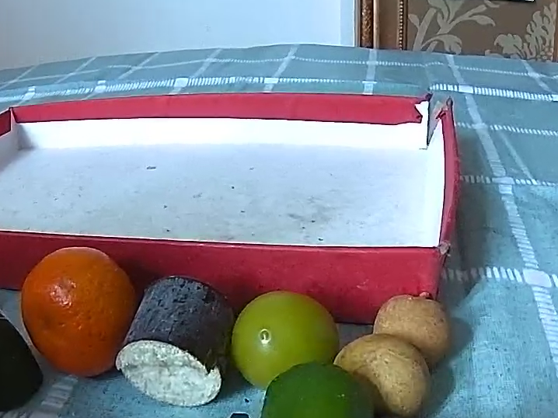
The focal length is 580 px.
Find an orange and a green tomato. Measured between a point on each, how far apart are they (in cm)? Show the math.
Orange: pixel (77, 300), depth ~ 17.7 cm
Green tomato: pixel (280, 331), depth ~ 17.0 cm
Difference across the image ~ 6.7 cm
Depth difference = 17.7 - 17.0 = 0.7 cm
Distance = sqrt(difference across the image**2 + depth difference**2) = sqrt(6.7**2 + 0.7**2) = 6.7 cm
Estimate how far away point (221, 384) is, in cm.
17.4
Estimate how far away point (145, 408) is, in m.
0.18
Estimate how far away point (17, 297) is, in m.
0.23
